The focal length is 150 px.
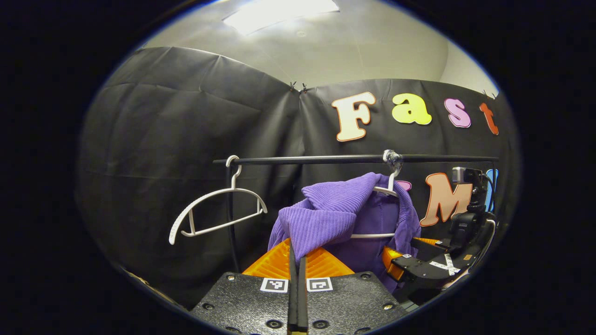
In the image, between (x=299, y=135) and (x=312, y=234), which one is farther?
(x=299, y=135)

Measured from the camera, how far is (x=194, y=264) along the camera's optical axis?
1.214ft

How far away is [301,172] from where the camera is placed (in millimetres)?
870

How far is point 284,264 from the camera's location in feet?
0.28

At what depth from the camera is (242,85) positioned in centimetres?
62.2

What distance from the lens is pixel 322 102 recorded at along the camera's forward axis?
36.07 inches

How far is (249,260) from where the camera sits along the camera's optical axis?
546 mm

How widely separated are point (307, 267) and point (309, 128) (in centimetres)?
93.8

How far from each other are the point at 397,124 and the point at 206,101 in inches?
35.19

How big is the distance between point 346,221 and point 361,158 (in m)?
0.17

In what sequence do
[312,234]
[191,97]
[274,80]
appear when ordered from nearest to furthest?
[312,234] < [191,97] < [274,80]

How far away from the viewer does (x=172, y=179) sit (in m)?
0.36

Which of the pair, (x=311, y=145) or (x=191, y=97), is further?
(x=311, y=145)

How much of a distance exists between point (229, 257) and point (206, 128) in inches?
24.49

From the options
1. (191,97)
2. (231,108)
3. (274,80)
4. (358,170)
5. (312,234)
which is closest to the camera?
(312,234)

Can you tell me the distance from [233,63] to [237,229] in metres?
0.95

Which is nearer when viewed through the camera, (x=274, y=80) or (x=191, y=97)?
(x=191, y=97)

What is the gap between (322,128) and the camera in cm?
87.9

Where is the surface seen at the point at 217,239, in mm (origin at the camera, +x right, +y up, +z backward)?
(-329, -324, -479)

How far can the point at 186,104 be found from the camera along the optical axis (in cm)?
40.2

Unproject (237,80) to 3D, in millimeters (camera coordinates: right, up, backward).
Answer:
(-312, 524, -595)

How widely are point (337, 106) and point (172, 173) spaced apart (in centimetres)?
93.2

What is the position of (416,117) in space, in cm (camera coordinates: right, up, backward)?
(59.9, 30.2, -53.5)
